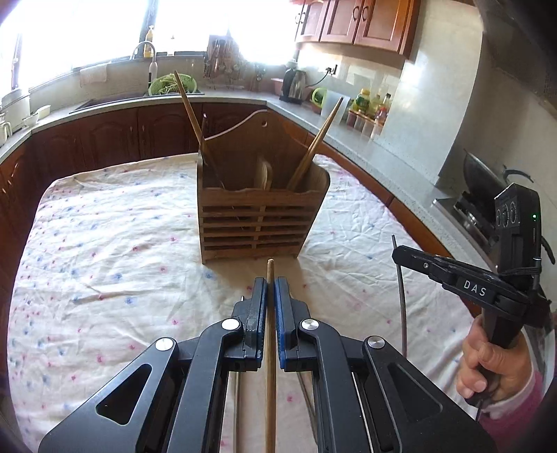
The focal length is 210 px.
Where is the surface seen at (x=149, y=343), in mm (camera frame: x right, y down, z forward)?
(-124, 121, 178)

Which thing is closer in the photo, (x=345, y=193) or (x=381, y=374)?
(x=381, y=374)

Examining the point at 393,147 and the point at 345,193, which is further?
the point at 393,147

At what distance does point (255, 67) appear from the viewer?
1.202 metres

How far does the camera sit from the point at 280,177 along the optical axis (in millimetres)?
270

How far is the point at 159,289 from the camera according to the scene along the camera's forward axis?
22.9cm

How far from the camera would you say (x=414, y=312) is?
268 millimetres

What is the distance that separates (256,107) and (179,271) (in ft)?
3.614

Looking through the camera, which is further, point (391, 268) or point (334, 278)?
point (391, 268)

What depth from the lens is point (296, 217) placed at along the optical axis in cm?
26.2

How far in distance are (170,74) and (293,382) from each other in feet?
5.058

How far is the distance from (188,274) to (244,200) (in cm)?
12.1

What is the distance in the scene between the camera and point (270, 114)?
0.226 meters

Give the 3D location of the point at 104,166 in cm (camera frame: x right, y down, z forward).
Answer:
(-91.2, -35.1, 91.0)

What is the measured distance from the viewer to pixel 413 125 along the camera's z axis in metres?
0.655

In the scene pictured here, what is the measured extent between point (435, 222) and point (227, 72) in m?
1.446

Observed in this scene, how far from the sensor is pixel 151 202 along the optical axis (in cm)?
33.7
